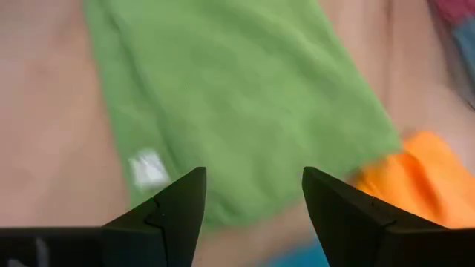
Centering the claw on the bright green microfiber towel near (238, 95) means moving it 0.8 centimetres to the left and 1.8 centimetres up.
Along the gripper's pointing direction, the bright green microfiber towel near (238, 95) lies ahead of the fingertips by 9.0 centimetres.
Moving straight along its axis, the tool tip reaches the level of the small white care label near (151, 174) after 4.0 centimetres.
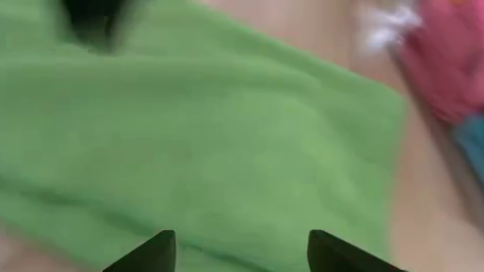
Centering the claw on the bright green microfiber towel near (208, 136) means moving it 1.5 centimetres to the left and 1.4 centimetres up.
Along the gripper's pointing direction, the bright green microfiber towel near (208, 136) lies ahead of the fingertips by 9.8 centimetres.
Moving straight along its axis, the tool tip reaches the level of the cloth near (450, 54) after 17.6 centimetres.
